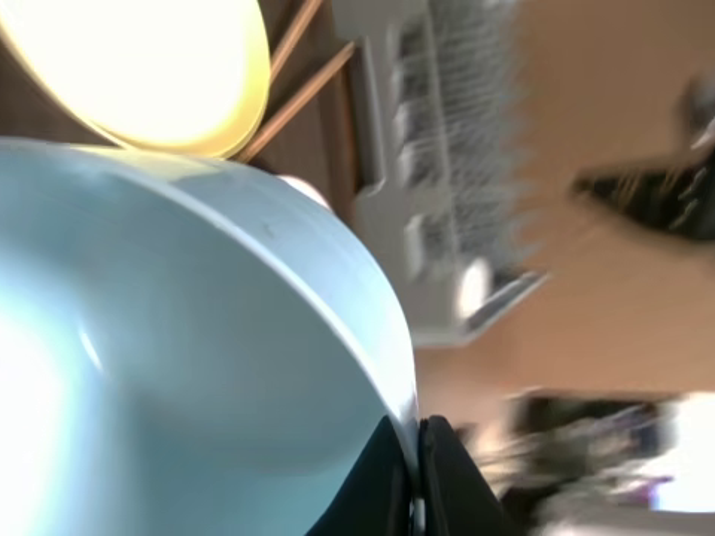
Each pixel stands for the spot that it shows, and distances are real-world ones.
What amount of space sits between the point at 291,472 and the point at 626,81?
3.071 ft

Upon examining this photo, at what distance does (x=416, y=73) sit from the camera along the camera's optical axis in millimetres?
460

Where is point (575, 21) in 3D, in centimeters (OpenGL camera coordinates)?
(40.6, 45.9, -85.7)

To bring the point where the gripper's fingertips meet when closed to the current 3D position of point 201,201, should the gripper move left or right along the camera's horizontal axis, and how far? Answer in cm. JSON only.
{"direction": "left", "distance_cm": 3.2}

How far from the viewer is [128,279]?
13.8 cm

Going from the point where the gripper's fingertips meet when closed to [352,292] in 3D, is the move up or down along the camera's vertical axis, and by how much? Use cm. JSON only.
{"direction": "up", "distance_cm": 2.9}

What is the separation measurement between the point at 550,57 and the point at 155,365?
958mm

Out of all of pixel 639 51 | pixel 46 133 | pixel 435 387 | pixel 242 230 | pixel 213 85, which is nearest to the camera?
pixel 242 230

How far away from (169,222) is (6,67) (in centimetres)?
19.3

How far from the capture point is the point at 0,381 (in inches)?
5.13

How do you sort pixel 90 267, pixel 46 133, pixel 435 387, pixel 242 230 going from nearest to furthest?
pixel 242 230
pixel 90 267
pixel 46 133
pixel 435 387

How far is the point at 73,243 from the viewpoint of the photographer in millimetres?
127

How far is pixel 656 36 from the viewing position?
79.1 centimetres

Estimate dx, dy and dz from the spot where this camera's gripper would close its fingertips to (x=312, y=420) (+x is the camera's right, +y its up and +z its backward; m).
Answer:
(-0.022, -0.010, -0.047)

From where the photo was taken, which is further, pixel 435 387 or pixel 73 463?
pixel 435 387

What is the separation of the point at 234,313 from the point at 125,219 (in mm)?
36

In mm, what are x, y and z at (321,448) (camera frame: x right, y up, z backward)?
(-10, -53, -143)

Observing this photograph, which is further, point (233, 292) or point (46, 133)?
point (46, 133)

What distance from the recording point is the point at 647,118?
0.815 m

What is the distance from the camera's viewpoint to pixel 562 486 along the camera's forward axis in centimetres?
47.8

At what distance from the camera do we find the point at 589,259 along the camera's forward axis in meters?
0.901

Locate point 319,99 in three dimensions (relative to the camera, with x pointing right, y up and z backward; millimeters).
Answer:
(-34, 159, -460)

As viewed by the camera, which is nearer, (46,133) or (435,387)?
(46,133)

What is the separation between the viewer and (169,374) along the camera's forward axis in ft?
0.493

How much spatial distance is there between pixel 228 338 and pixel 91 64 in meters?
0.221

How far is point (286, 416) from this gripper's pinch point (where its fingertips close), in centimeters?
5.9

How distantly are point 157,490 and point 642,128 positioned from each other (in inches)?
37.01
